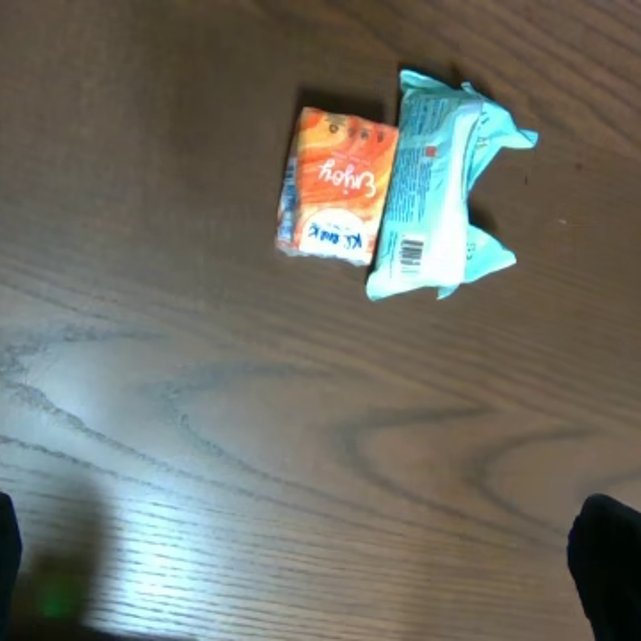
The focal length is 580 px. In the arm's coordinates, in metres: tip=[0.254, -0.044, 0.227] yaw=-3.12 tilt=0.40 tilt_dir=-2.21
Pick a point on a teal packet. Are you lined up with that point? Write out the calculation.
Teal packet: at (437, 251)
Going straight down, the gripper lands at: (184, 321)
Offset right in the image ≈ 0.132 m
Offset up in the image ≈ 0.040 m
Image right, in the arm's axes = (cos(yaw), sin(yaw)) = (cos(-3.12), sin(-3.12)) = (-1.000, -0.022)
Image up, in the arm's axes = (-sin(yaw), cos(yaw)) = (0.022, -1.000)
Move = offset right × image right + offset up × image up = 0.132 × (-1.000, -0.022) + 0.040 × (0.022, -1.000) = (-0.131, -0.043) m
New position = tip + move = (0.254, -0.044) + (-0.131, -0.043) = (0.123, -0.087) m
Length of the move = √((-0.131)² + (-0.043)²) = 0.138 m
Lined up (within 0.02 m)? 0.138 ≥ 0.02, so no
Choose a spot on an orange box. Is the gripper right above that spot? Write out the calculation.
Orange box: at (342, 154)
Going straight down, the gripper lands at: (184, 321)
Offset right in the image ≈ 0.079 m
Offset up in the image ≈ 0.089 m
Image right, in the arm's axes = (cos(yaw), sin(yaw)) = (cos(-3.12), sin(-3.12)) = (-1.000, -0.022)
Image up, in the arm's axes = (-sin(yaw), cos(yaw)) = (0.022, -1.000)
Move = offset right × image right + offset up × image up = 0.079 × (-1.000, -0.022) + 0.089 × (0.022, -1.000) = (-0.077, -0.091) m
New position = tip + move = (0.254, -0.044) + (-0.077, -0.091) = (0.177, -0.135) m
Length of the move = √((-0.077)² + (-0.091)²) = 0.119 m
Lined up (within 0.02 m)? 0.119 ≥ 0.02, so no
